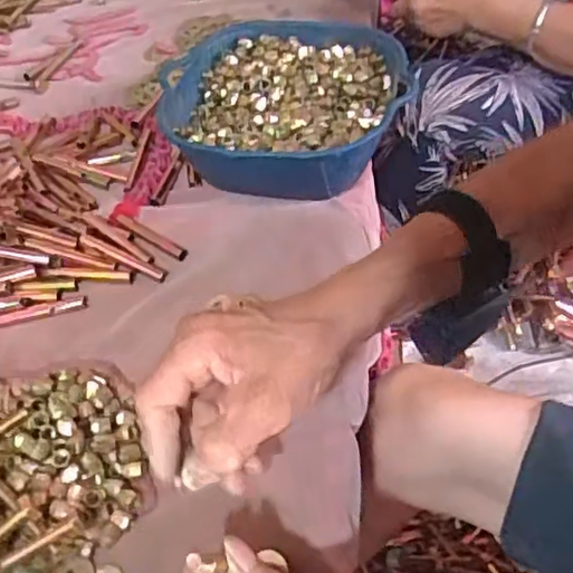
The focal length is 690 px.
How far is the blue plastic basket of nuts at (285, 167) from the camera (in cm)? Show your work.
Edges: (160, 95), (412, 95)
Actual size ≈ 25.2 cm
Apparent size = 412 - 160 = 252 px
Depth = focal length × actual size / apparent size = 690 × 25.2 / 252 = 69.0 cm
